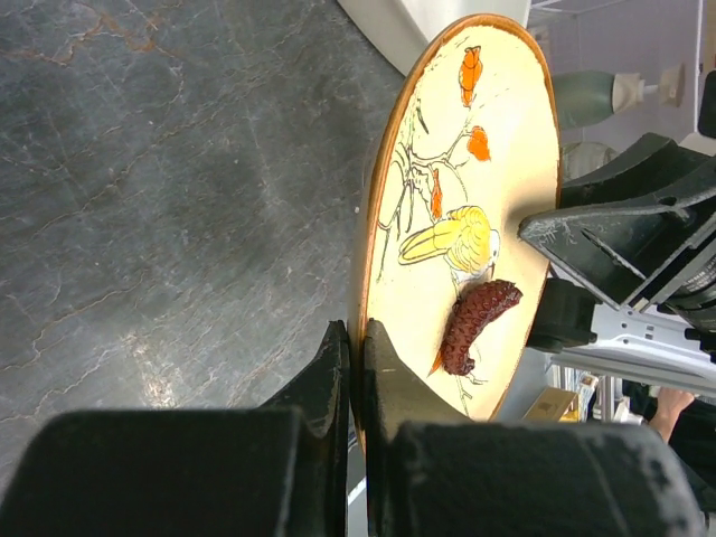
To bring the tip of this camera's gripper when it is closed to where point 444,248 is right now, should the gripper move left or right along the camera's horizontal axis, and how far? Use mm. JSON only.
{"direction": "right", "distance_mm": 37}

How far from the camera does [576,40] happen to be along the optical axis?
0.629 metres

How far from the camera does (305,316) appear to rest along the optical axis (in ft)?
1.254

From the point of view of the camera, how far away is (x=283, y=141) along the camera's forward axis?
349mm

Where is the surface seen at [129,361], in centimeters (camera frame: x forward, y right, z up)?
(27.2, -14.7, -5.8)

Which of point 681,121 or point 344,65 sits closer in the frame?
point 344,65

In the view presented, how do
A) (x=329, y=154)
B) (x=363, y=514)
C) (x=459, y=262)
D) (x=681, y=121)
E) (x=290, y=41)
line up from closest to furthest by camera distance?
(x=459, y=262), (x=290, y=41), (x=329, y=154), (x=363, y=514), (x=681, y=121)

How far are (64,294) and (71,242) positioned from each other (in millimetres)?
30

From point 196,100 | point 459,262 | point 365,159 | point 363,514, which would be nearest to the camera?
point 459,262

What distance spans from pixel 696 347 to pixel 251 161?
0.525m

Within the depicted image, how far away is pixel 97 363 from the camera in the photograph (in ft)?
0.847

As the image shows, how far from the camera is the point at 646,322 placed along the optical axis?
20.03 inches

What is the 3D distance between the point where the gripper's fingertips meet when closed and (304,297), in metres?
0.235

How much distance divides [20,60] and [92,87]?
3.2 cm

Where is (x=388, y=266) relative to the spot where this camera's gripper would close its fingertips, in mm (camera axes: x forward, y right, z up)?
(10, 11, 20)

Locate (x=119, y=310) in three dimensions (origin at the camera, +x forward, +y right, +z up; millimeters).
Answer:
(265, -149, -25)

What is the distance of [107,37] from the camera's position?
0.815 feet

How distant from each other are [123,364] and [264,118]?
0.654 feet

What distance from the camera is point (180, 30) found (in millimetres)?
279

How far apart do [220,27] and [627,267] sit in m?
0.306

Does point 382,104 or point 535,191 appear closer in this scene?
point 535,191

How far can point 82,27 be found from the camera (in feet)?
0.782

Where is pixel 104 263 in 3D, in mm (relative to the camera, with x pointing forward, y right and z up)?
(257, -153, 4)

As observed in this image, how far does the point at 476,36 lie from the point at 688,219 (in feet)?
0.550

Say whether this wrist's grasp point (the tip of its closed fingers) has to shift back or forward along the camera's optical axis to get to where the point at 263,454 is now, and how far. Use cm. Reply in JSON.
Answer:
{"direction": "back", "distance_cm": 11.4}

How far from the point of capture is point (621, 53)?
58.3cm

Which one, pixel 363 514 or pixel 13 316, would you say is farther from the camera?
pixel 363 514
